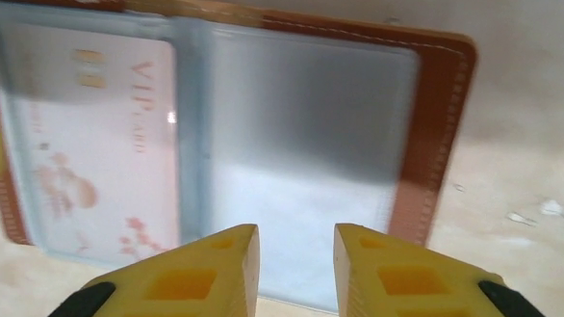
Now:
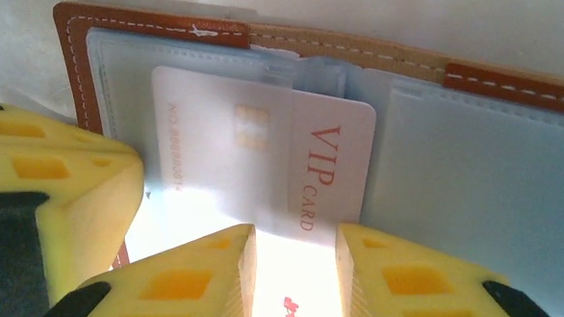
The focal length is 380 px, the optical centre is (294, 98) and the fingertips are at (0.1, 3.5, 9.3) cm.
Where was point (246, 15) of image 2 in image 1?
out of view
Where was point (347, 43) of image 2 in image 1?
[199, 6]
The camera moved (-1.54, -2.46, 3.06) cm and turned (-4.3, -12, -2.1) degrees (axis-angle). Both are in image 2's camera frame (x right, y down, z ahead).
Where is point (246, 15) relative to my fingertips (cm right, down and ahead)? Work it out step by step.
In image 1: out of view, so can't triangulate
Depth ≈ 8.9 cm
Right of the camera = (x - centre x) × depth / focal length = (246 - 294) × 8.9 / 380 = -1.1 cm
Down from the camera = (y - centre y) × depth / focal length = (15 - 98) × 8.9 / 380 = -1.9 cm
Offset = (right, down, depth) - fingertips = (-1.1, -1.9, 8.9) - (0.1, 3.5, 9.3) = (-1.2, -5.4, -0.4) cm
If I closed now, would that point be between the fingertips? no
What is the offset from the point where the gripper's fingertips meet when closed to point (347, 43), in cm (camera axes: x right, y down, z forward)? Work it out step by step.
In image 1: (199, 6)
Lens distortion: small
Without the rotation = (199, 6) rotated by (4.3, 12, 2.1) degrees = (283, -24)
Disparity in y = -24 - 43 = -67 px
Pixels from centre = -24 - 98 = -122 px
Depth = (focal length × move down - pixels from centre × move ahead) / disparity = (380 × (-2.46) - (-122) × 3.06) / (-67) = (-934.8 - (-373.32)) / (-67) = -561.48 / (-67) = 8.4 cm
Right of the camera = (x - centre x) × depth / focal length = (347 - 294) × 8.4 / 380 = 1.2 cm
Down from the camera = (y - centre y) × depth / focal length = (43 - 98) × 8.4 / 380 = -1.2 cm
Offset = (right, down, depth) - fingertips = (1.2, -1.2, 8.4) - (0.1, 3.5, 9.3) = (1.1, -4.7, -0.9) cm
If I closed now, would that point be between the fingertips? no
